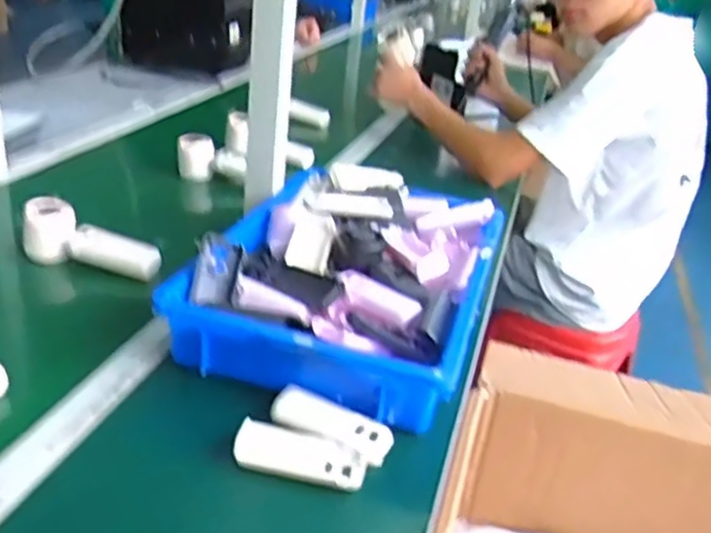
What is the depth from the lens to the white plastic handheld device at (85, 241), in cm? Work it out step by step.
Edge pixels: (22, 228), (159, 251)
Real size across the line of sight ≈ 16.8 cm
Apparent size = sqrt((159 - 22)^2 + (251 - 228)^2) = 139 px
Focal length ≈ 720 px
Depth = focal length * real size / apparent size = 720 * 16.8 / 139 = 87.0 cm
